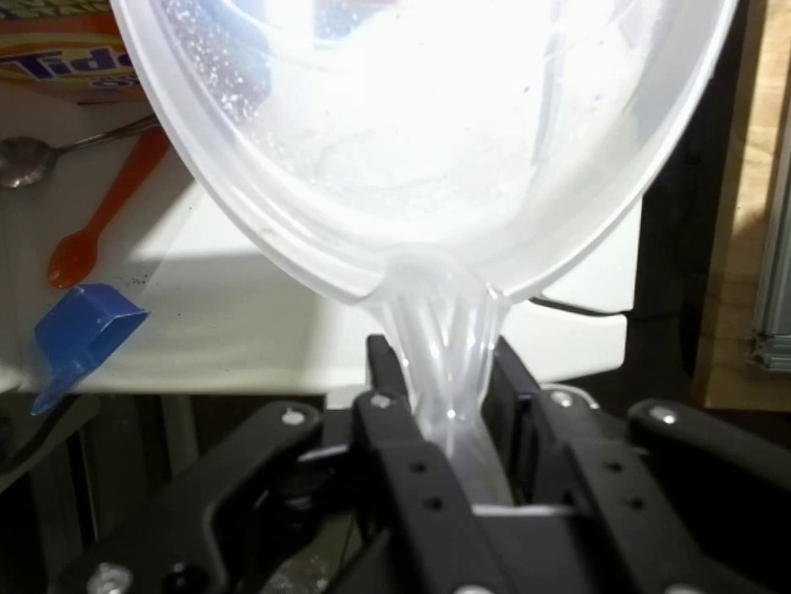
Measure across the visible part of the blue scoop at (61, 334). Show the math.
True size: about 6.4 cm
Opposite edges: (43, 316), (95, 368)
Size in pixels = sqrt((95 - 43)^2 + (368 - 316)^2) = 74 px
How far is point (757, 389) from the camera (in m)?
0.627
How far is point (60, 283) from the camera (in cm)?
51.1
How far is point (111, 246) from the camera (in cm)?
51.5
